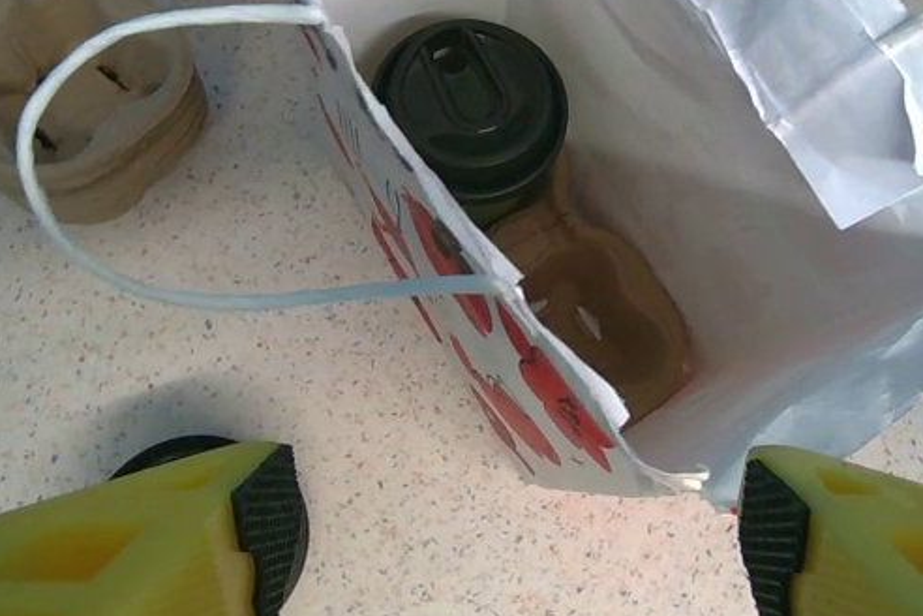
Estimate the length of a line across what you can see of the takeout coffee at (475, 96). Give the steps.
Physical size ≈ 8.7 cm
Opposite edges: (421, 29), (545, 182)
Apparent size = √((545 − 421)² + (182 − 29)²) = 197 px
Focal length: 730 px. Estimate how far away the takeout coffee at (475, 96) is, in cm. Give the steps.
Depth = focal length × physical size / apparent size = 730 × 8.7 / 197 = 32.2 cm
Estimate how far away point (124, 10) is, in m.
0.349
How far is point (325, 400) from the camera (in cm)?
38.7
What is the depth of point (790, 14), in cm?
21.4
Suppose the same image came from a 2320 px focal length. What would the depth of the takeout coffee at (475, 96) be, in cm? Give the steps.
Depth = focal length × physical size / apparent size = 2320 × 8.7 / 197 = 102.5 cm
